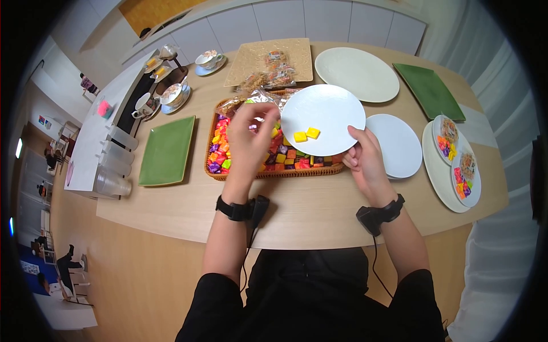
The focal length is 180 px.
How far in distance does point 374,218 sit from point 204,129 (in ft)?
1.734

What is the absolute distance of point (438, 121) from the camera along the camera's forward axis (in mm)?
356

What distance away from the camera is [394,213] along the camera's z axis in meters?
0.285

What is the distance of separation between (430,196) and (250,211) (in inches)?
18.51

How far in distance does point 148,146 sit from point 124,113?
0.850 feet

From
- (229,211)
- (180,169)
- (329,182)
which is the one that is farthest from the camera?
(180,169)

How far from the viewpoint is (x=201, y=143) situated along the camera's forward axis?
1.637 ft

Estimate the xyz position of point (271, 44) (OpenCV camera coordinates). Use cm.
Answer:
(-1.7, -55.5, 56.6)

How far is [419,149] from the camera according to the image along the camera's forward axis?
326 mm

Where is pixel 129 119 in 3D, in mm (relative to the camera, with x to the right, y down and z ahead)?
(-638, -261, 533)

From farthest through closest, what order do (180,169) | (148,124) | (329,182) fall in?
(148,124) > (180,169) > (329,182)

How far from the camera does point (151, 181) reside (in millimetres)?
468

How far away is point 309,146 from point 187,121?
0.419m

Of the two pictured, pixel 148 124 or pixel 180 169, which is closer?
pixel 180 169

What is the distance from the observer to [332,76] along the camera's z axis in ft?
1.580

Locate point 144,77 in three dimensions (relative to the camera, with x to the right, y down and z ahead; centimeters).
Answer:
(-63.1, -49.0, 55.8)

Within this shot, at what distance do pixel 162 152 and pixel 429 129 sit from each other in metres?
0.862

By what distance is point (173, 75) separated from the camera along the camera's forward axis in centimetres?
62.3

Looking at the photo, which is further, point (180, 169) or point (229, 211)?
point (180, 169)

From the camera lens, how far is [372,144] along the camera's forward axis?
0.270 metres

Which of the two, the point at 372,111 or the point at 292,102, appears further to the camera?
the point at 372,111

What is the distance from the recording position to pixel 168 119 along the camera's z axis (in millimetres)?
577

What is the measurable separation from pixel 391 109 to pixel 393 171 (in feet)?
0.824
